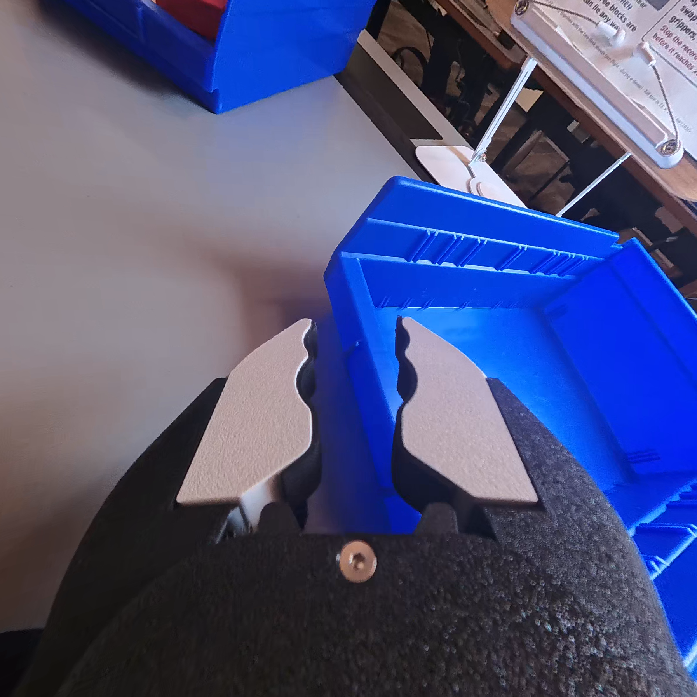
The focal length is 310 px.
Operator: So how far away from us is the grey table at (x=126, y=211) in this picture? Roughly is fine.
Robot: Depth: 21 centimeters.
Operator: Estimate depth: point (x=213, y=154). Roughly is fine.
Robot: 26 centimeters.
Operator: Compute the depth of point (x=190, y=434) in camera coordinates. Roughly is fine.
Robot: About 8 centimeters from the camera.
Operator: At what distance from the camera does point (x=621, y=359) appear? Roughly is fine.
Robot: It's about 29 centimeters away.
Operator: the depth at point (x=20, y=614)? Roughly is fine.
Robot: Estimated at 12 centimeters.
